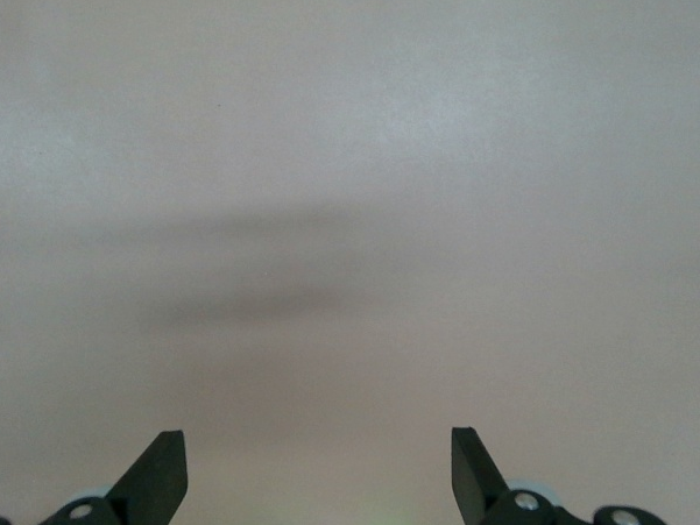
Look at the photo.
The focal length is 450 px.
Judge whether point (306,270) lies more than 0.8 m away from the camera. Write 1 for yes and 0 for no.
0

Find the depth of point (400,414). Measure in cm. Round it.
64 cm.

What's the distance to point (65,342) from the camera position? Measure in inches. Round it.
25 in.

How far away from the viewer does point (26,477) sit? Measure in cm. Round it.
67 cm.

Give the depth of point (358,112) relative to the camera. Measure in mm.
549 mm.

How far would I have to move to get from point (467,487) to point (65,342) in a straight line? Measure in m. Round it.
0.67 m.

